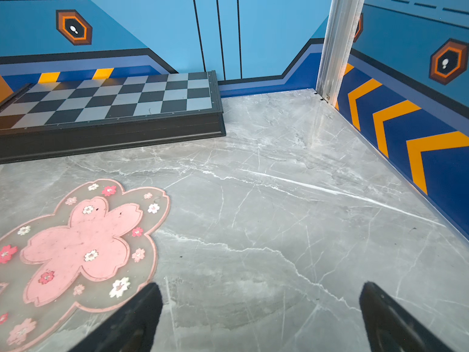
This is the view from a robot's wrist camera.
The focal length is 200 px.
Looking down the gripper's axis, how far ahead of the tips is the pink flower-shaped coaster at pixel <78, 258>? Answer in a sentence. The pink flower-shaped coaster is 2.8 in ahead.
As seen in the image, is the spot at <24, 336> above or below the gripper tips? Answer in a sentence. The spot at <24, 336> appears below the gripper tips in the image.
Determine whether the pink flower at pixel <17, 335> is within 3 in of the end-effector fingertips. no
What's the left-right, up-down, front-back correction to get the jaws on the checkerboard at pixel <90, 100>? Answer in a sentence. The move is 9.9 in to the left, 1.7 in up and 10.4 in forward.
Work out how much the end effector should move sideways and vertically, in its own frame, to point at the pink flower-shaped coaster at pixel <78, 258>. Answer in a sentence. To center the pink flower-shaped coaster at pixel <78, 258> on the tool axis, the gripper moves 6.3 in to the left and 2.2 in down.
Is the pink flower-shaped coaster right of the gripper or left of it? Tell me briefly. Left, I think.
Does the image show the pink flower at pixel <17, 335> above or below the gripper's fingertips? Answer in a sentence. In the image, the pink flower at pixel <17, 335> is below the gripper's fingertips.
